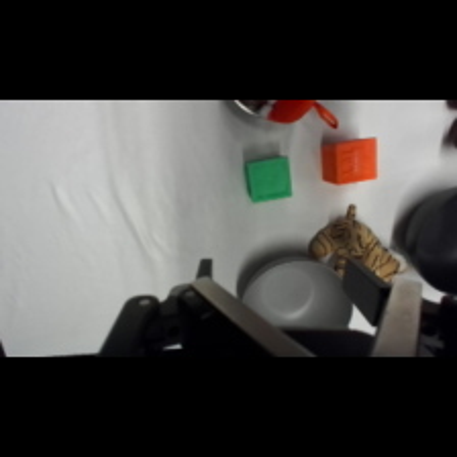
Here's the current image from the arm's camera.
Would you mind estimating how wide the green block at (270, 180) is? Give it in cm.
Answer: 5.8
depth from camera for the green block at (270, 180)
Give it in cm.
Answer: 33.4
